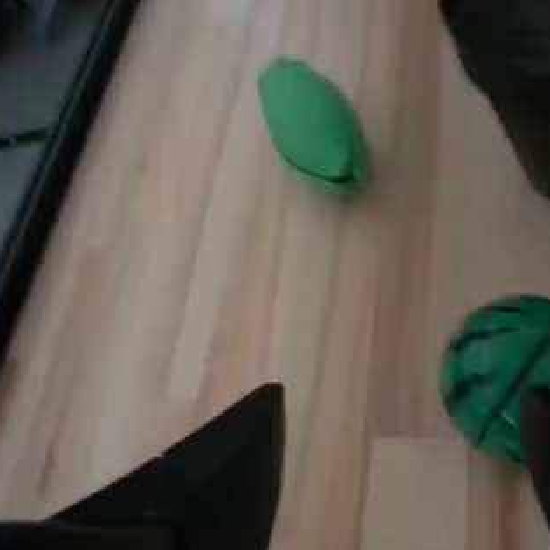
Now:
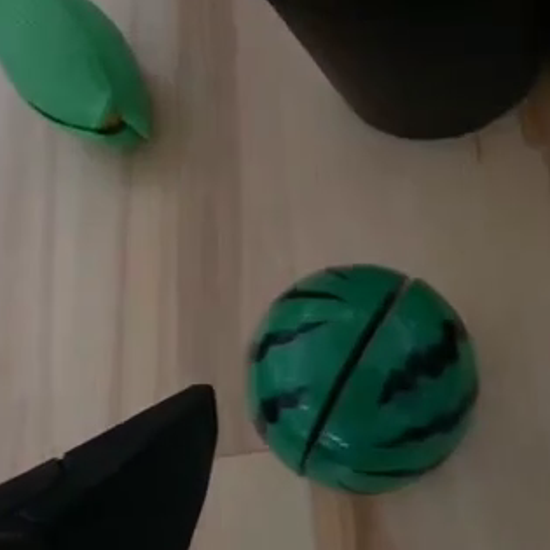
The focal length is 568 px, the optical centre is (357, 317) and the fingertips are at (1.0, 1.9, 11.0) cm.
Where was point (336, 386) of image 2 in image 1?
[517, 377]
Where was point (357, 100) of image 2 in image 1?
[537, 176]
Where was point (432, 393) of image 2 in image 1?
out of view
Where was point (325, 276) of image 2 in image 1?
[513, 298]
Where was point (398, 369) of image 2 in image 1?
out of view
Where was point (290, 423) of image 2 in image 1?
[474, 403]
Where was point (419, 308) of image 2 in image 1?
out of view
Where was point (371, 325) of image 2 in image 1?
[546, 337]
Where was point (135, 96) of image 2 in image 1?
[360, 155]
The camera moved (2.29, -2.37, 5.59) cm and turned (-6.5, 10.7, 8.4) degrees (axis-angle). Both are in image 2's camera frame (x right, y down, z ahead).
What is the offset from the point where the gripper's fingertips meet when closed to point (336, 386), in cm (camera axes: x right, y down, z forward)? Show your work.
Same point in image 1: (517, 377)
Lens distortion: small
Without the rotation = (517, 377) rotated by (6.5, -10.7, -8.4) degrees = (409, 296)
Shift in y = 296 - 386 = -90 px
Pixels from centre = 296 - 317 = -21 px
Depth = (focal length · move down - pixels from centre · move ahead) / shift = (568 · (-2.37) - (-21) · 5.59) / (-90) = (-1346.16 - (-117.39)) / (-90) = -1228.77 / (-90) = 13.7 cm
Right of the camera = (x - centre x) · depth / focal length = (336 - 357) · 13.7 / 568 = -0.5 cm
Down from the camera = (y - centre y) · depth / focal length = (386 - 317) · 13.7 / 568 = 1.7 cm
Offset = (right, down, depth) - fingertips = (-0.5, 1.7, 13.7) - (1.0, 1.9, 11.0) = (-1.5, -0.2, 2.7) cm
Is that point where the fingertips would close? no
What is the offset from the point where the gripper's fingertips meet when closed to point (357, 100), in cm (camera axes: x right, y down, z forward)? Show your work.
Same point in image 1: (537, 176)
Lens distortion: too large to triangulate
Depth ≈ 20.4 cm
Right of the camera = (x - centre x) · depth / focal length = (357 - 357) · 20.4 / 568 = 0.0 cm
Down from the camera = (y - centre y) · depth / focal length = (100 - 317) · 20.4 / 568 = -7.8 cm
Offset = (right, down, depth) - fingertips = (0.0, -7.8, 20.4) - (1.0, 1.9, 11.0) = (-1.0, -9.7, 9.4) cm
Is that point where the fingertips would close? no
